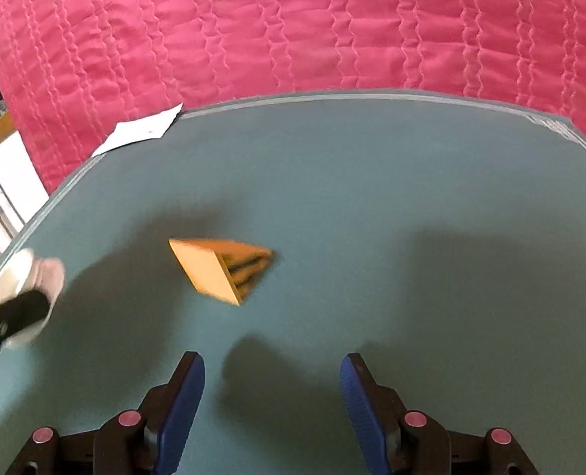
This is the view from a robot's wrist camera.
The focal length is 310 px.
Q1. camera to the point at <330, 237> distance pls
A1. The depth is 7.3 inches.

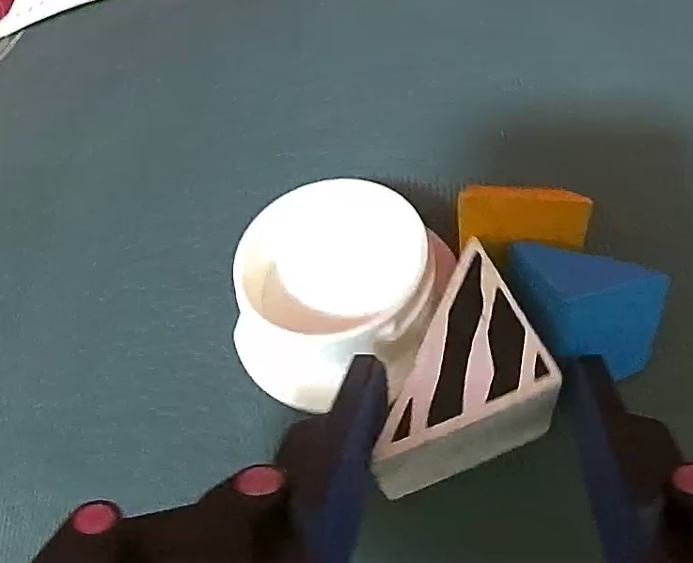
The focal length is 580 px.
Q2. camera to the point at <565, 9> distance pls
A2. The depth is 9.3 inches.

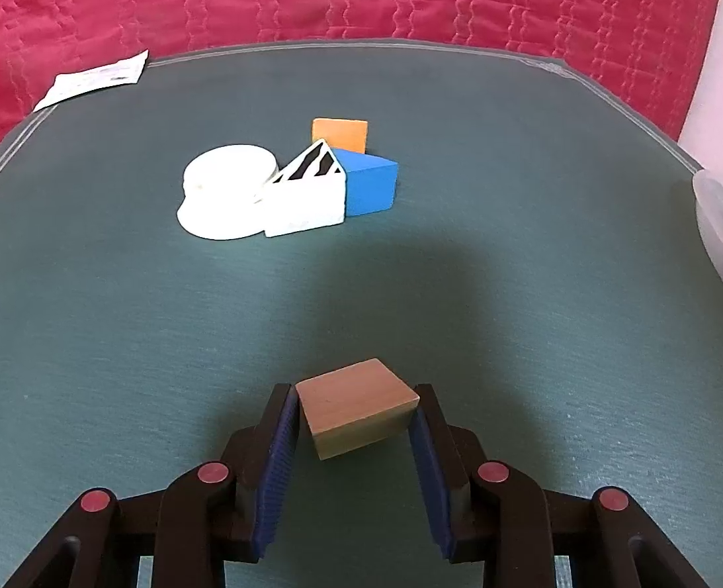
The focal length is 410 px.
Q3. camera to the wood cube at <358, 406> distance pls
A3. The depth is 4.3 inches.

